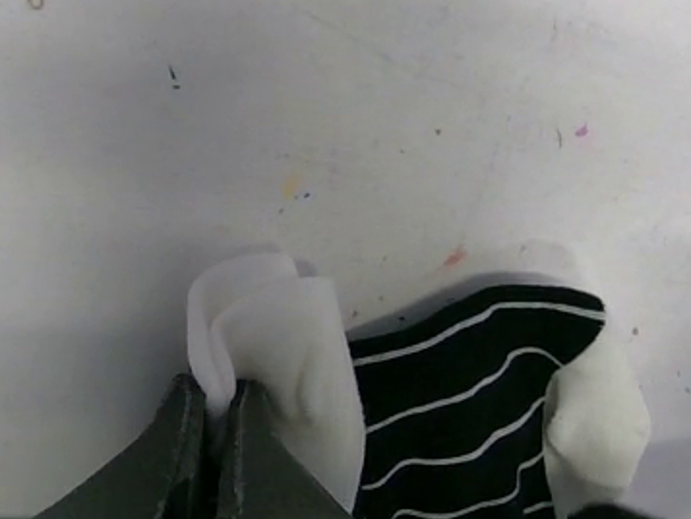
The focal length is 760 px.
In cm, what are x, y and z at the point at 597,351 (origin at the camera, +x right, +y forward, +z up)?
(6.4, 20.3, -2.4)

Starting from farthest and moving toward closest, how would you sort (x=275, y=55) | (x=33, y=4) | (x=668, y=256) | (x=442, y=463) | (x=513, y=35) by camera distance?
(x=668, y=256) → (x=442, y=463) → (x=513, y=35) → (x=275, y=55) → (x=33, y=4)

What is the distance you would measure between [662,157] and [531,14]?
0.060 m

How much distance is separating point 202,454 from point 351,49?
8.4 centimetres

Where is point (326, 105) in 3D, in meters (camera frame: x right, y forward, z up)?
(-0.004, 0.149, 0.030)

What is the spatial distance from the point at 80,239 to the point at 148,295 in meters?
0.018

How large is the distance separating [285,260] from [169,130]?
0.036 m

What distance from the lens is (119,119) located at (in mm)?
130

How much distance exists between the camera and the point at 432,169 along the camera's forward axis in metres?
0.167

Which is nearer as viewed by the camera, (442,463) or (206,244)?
(206,244)

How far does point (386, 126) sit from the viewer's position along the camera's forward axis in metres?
0.157

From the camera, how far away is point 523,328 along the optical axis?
190mm

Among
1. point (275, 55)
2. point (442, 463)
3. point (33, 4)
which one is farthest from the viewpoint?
point (442, 463)

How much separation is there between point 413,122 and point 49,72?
2.89 inches

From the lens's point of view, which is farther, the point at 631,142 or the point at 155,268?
the point at 631,142

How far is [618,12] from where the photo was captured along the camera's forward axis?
17.7 cm

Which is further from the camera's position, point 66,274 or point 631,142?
point 631,142

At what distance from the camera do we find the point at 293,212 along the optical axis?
153mm

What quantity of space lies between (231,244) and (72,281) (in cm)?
3.2

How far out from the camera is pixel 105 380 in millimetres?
145

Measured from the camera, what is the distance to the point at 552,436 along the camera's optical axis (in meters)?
0.204

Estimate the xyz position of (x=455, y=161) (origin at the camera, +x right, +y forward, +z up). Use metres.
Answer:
(0.023, 0.169, 0.021)

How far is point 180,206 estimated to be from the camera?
0.462 feet
